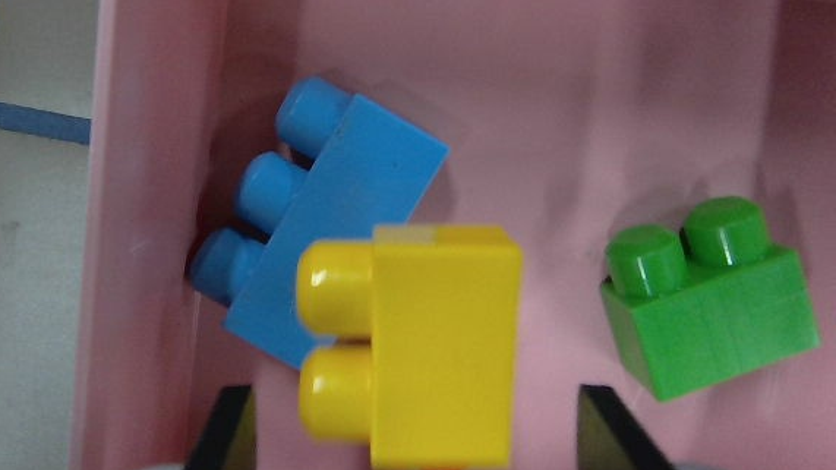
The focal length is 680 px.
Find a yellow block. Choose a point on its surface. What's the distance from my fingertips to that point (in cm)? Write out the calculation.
Where the fingertips would meet: at (423, 407), depth ≈ 16.0 cm
Yellow block: at (418, 299), depth ≈ 16.7 cm
Ahead = object depth − fingertip depth = 16.7 − 16.0 = 0.7 cm
Right of the fingertips ≈ -0.1 cm
Down from the fingertips ≈ -2.4 cm
Distance = √(ahead² + right² + down²) = √(0.7² + (-0.1)² + (-2.4)²) = 2.5 cm
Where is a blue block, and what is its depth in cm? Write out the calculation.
Pixel: (375, 167)
Opposite edges: (241, 335), (379, 105)
Span in the image = √((379 − 241)² + (335 − 105)²) = 268 px
True span ≈ 9.5 cm
Depth = focal length × true span ÷ span in the image = 680 × 9.5 ÷ 268 = 24.1 cm
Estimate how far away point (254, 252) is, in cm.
24.9
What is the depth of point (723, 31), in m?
0.263
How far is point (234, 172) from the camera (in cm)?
26.5
